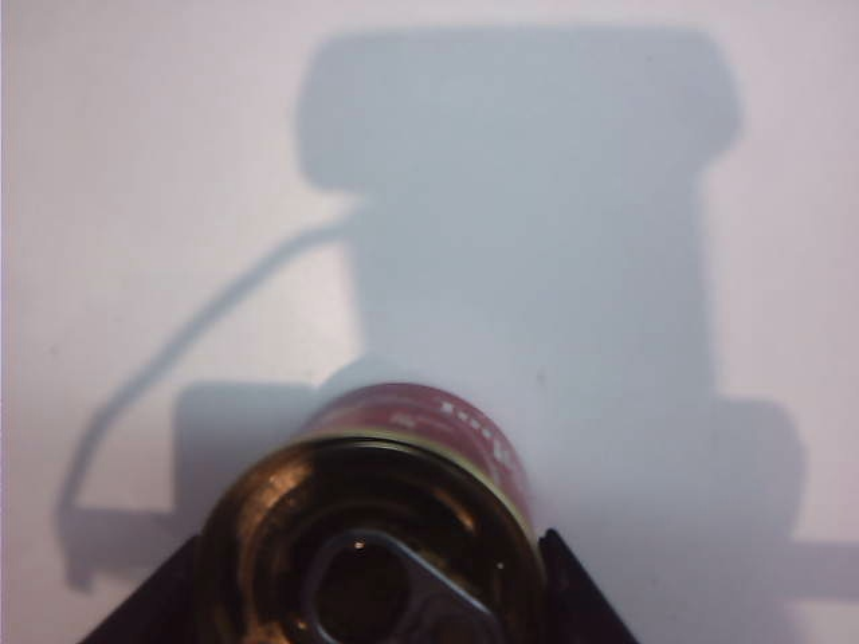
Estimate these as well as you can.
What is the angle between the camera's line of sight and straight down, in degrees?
10
